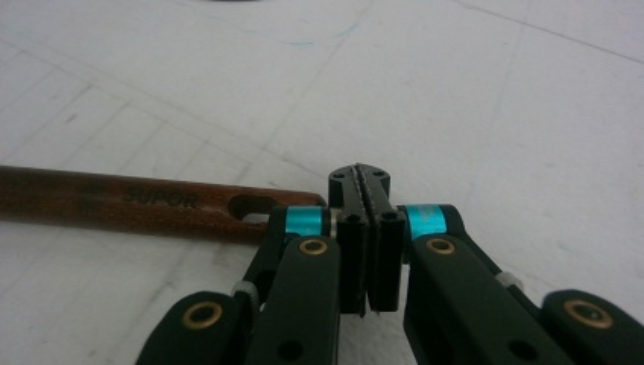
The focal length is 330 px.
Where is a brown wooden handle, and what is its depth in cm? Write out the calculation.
Position in the image: (90, 201)
Opposite edges: (158, 233), (162, 180)
Size in pixels = sqrt((162 - 158)**2 + (233 - 180)**2) = 53 px
Actual size ~ 1.7 cm
Distance = focal length * actual size / size in pixels = 330 * 1.7 / 53 = 10.6 cm
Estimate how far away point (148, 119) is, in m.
0.129
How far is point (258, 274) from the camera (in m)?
0.067
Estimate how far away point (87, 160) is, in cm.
11.9
